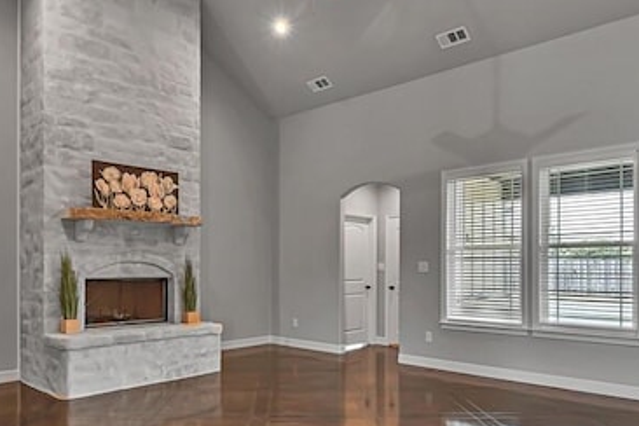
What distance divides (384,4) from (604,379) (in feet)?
14.4

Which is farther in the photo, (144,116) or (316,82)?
(316,82)

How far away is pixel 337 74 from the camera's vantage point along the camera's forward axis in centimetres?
741

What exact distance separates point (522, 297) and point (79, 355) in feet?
14.8

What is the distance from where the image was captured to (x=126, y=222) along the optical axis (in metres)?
5.87

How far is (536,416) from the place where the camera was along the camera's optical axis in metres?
4.48

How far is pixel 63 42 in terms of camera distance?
559 cm

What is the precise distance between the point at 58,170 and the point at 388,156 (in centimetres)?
390

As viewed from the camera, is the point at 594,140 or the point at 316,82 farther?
the point at 316,82

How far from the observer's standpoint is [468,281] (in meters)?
6.42

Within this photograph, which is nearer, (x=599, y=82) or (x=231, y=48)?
(x=599, y=82)

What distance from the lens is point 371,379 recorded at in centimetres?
591

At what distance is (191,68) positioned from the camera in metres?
6.66

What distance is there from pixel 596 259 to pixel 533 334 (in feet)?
3.20

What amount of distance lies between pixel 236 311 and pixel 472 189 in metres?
3.66

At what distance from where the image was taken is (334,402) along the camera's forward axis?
4.89 meters

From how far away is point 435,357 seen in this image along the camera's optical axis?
655cm

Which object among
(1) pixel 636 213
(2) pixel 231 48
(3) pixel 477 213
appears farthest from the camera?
(2) pixel 231 48

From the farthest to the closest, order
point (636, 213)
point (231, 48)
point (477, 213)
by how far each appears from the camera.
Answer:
point (231, 48), point (477, 213), point (636, 213)

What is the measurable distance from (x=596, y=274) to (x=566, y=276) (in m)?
0.28

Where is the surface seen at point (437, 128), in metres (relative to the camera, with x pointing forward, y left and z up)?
(6.81, -1.38, 0.97)

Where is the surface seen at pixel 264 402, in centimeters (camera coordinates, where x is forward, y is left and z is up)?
(483, 49, -170)

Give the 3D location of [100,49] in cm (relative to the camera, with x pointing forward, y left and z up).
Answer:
(586, 225, 165)
